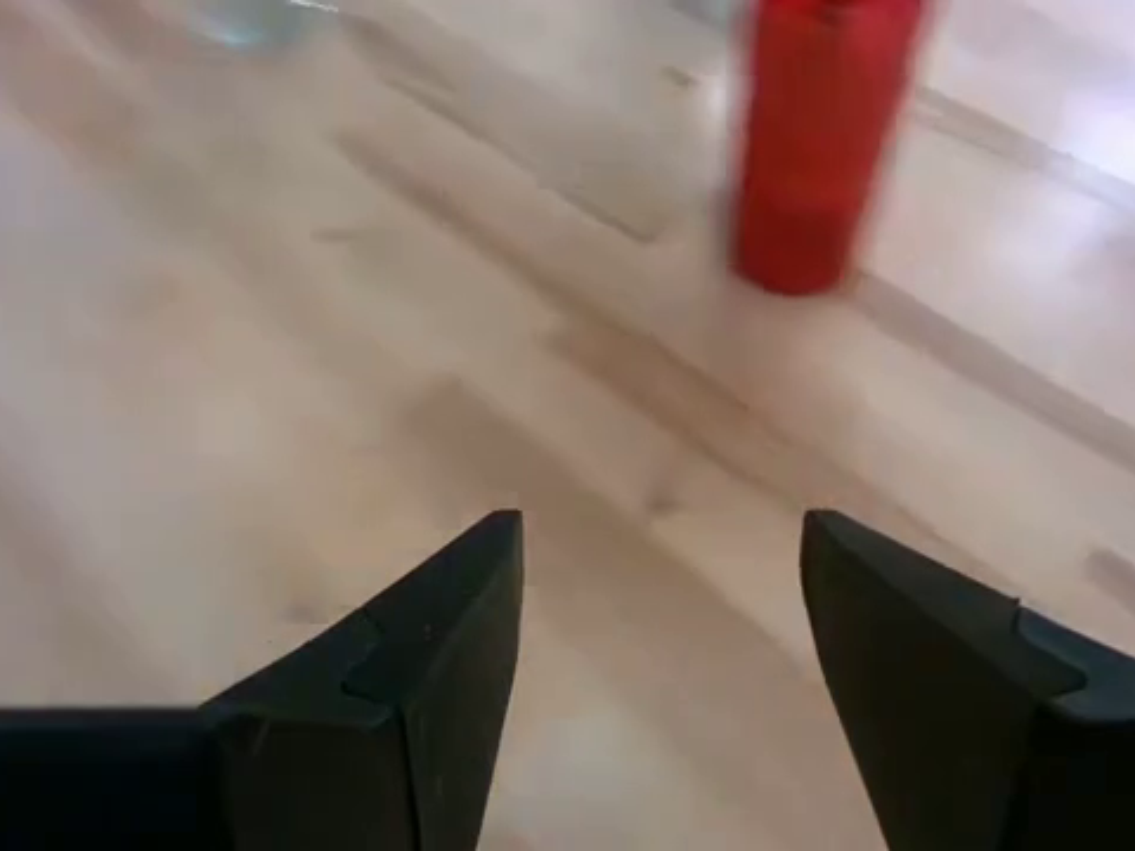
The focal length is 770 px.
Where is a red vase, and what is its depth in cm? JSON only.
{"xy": [816, 143], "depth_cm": 23.3}
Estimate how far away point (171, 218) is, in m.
0.339
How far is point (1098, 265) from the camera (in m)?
0.288
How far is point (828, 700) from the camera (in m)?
0.226
